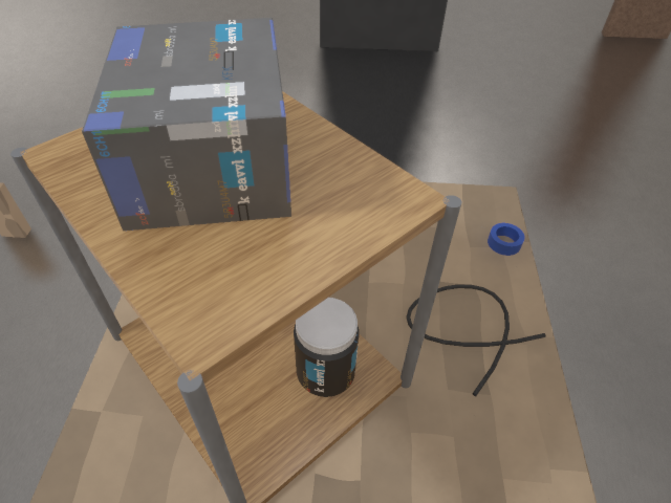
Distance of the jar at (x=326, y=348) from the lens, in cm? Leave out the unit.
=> 49.0
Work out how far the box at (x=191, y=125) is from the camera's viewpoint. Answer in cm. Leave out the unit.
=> 30.0
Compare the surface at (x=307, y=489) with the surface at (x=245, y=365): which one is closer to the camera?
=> surface at (x=307, y=489)
